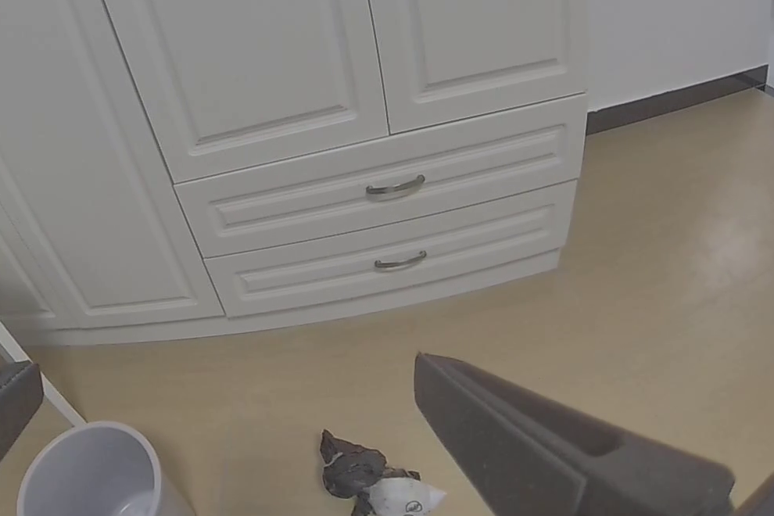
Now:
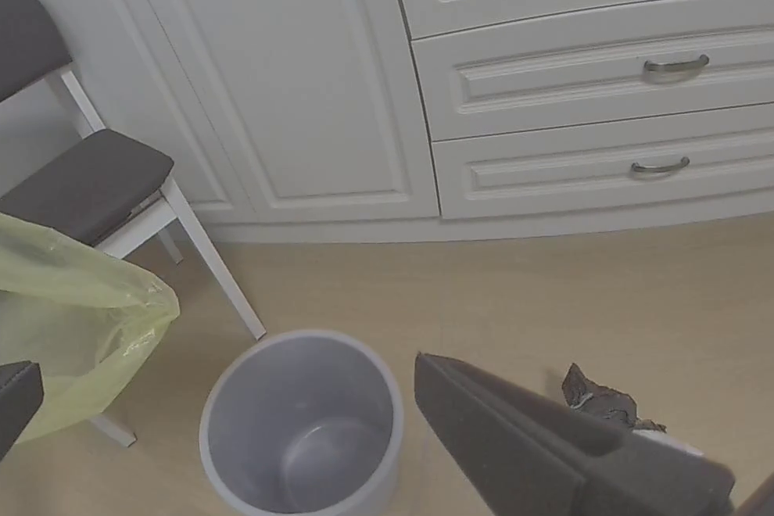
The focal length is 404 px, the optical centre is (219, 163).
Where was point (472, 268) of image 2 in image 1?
[258, 355]
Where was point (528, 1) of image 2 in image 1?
[260, 151]
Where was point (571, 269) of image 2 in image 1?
[340, 348]
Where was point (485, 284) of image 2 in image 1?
[267, 368]
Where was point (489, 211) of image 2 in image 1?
[264, 307]
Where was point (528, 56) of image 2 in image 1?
[267, 192]
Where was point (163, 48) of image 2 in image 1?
out of view
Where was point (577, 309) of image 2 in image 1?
[343, 382]
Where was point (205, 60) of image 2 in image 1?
[17, 196]
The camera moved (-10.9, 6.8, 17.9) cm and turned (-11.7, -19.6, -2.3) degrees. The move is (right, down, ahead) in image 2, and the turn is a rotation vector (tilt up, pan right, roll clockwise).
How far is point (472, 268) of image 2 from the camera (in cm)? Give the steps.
In image 1: (258, 355)
Lens distortion: too large to triangulate
Depth ≈ 68.7 cm
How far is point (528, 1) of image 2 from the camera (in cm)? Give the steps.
In image 1: (260, 151)
Lens distortion: too large to triangulate
Depth ≈ 43.8 cm
